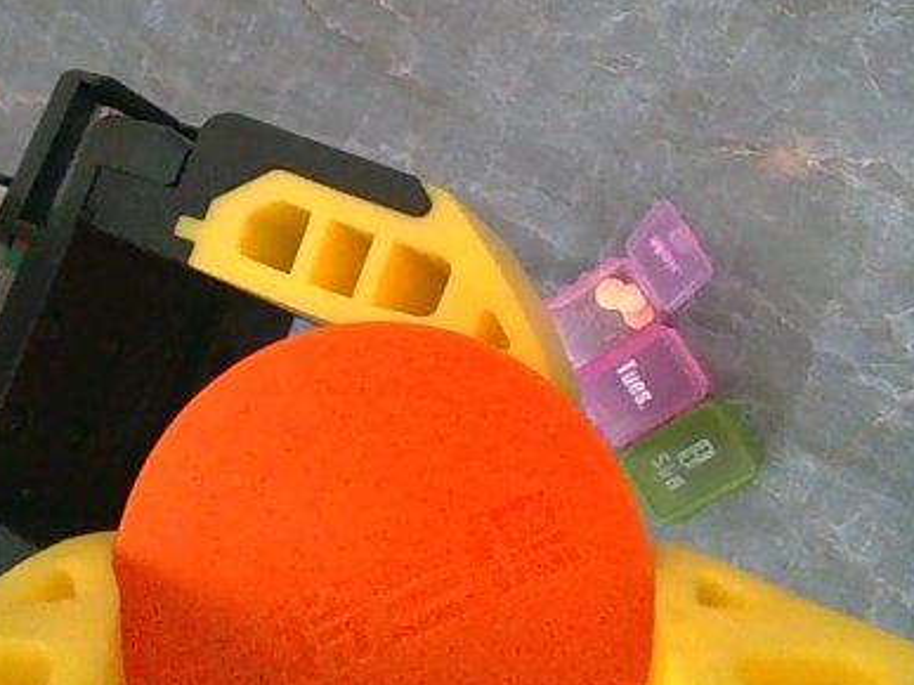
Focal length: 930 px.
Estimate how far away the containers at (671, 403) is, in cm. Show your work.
Physical size ≈ 8.5 cm
Opposite edges: (620, 258), (706, 503)
Apparent size = sqrt((706 - 620)^2 + (503 - 258)^2) = 260 px
Depth = focal length * physical size / apparent size = 930 * 8.5 / 260 = 30.4 cm
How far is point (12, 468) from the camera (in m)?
0.150
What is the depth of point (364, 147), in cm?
39.7
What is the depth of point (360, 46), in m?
0.402
